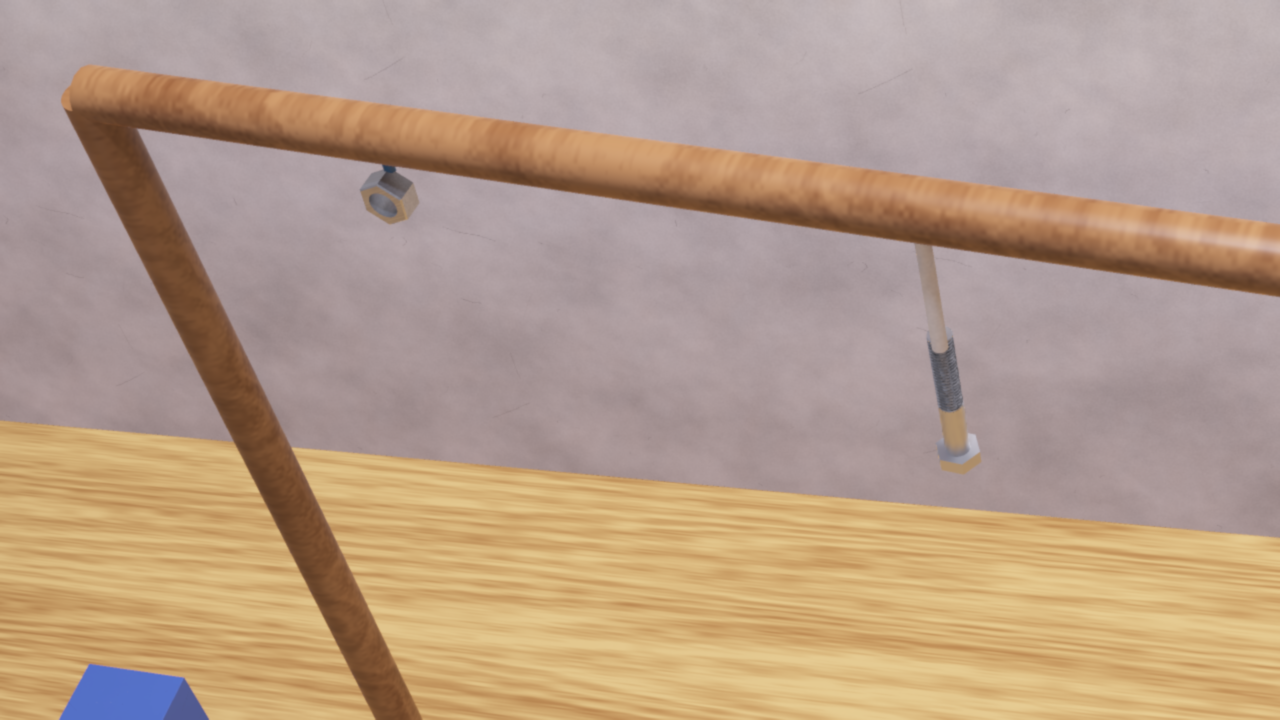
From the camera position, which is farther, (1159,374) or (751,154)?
(1159,374)

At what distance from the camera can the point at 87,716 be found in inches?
31.94

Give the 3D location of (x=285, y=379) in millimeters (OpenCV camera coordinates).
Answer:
(-194, 11, 1221)

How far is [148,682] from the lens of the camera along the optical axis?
0.82 metres

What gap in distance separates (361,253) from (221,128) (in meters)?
0.69

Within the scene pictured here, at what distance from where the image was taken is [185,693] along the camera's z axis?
0.82m

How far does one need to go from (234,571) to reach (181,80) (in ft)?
1.59

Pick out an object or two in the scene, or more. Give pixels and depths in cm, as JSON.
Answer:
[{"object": "bolt", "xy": [948, 390], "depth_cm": 41.6}]

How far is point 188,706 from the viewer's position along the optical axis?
81.9 cm

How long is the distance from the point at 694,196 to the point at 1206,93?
1.807ft

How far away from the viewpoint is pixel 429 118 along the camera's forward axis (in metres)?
0.42

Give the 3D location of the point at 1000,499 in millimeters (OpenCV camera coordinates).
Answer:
(181, 70, 1123)

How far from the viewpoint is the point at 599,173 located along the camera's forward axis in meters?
0.40

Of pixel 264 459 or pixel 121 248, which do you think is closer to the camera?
pixel 264 459

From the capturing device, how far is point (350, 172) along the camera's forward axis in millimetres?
1079

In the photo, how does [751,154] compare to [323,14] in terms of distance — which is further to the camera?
[323,14]

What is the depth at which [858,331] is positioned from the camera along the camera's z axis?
1060 millimetres

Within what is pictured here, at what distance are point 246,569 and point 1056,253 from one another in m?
0.59
